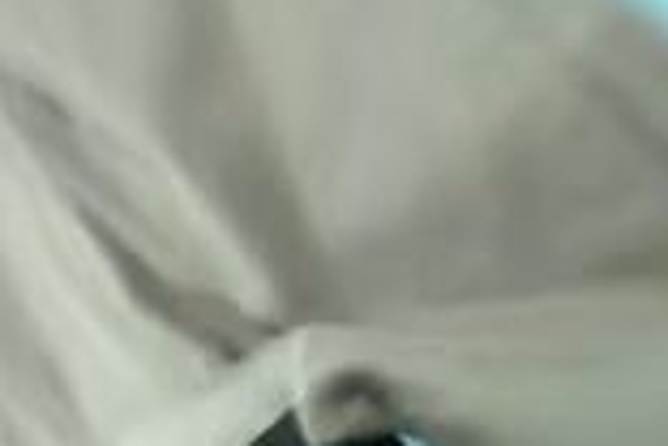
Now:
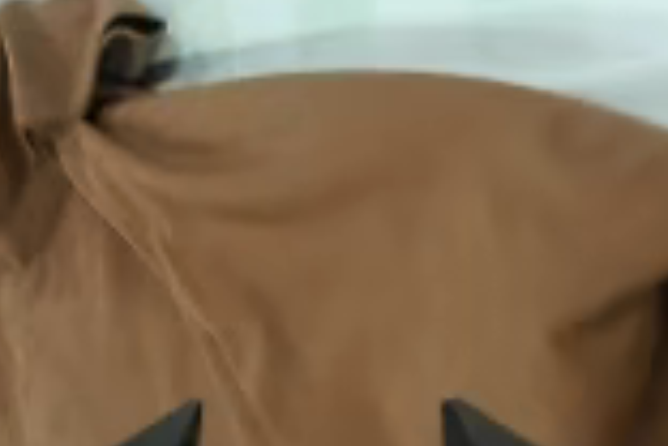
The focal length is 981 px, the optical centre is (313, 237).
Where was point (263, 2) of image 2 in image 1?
out of view
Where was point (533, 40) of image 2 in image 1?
out of view
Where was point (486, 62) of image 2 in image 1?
out of view
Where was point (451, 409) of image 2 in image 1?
on the gripper
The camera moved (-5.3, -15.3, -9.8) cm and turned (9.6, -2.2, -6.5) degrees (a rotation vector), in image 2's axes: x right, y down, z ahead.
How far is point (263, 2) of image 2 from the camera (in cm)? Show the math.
In image 1: out of view, so can't triangulate
Depth by eye ≈ 35.9 cm
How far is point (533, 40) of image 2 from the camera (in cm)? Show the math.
In image 1: out of view, so can't triangulate
Depth by eye ≈ 27.7 cm
